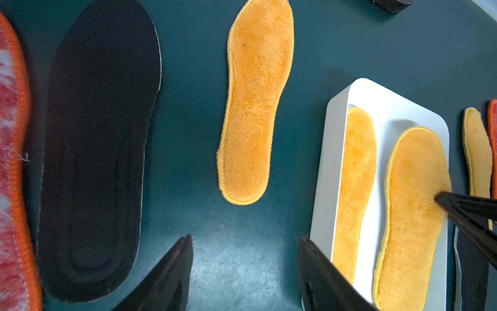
How would the gripper need to translate, in its own coordinates, for its tips to touch the black insole at (104,83)? Give it in cm. Return JSON. Count left and up and forward as positive.
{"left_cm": 12.0, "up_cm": 7.0, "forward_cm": 9.3}
left or right to line up w/ the orange-yellow insole at (418,177)? Return JSON.
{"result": "right"}
What's the along-axis gap between the gripper tips and the orange-yellow insole at (418,177)? Give it in cm. Return JSON.
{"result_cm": 12.8}
